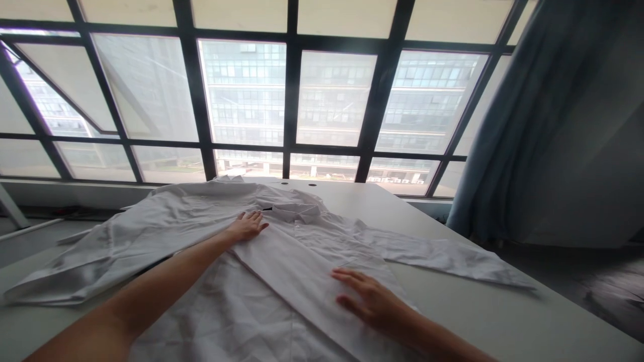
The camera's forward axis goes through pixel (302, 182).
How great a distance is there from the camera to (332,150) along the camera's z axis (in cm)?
160.8

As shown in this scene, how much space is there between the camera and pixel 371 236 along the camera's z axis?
1.757 feet

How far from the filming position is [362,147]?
5.279ft

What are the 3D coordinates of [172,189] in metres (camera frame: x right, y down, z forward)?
(-0.582, 0.043, 0.719)

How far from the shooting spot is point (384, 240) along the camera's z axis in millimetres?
515

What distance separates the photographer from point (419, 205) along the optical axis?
187.4 cm

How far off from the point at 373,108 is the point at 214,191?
158.4cm

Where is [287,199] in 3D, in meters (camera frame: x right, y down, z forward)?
(-0.069, 0.098, 0.707)

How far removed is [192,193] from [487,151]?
231.1 centimetres

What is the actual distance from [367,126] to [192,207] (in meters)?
1.590

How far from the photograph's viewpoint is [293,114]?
4.780 ft

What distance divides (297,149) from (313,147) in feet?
0.516

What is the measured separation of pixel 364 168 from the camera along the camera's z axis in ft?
5.638

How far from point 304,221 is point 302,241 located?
12.2cm

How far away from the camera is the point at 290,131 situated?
150.8 centimetres

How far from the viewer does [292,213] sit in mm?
623

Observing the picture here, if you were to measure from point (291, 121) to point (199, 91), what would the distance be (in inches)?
33.66

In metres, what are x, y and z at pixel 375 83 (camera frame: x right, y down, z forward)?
(0.643, -1.163, 1.425)
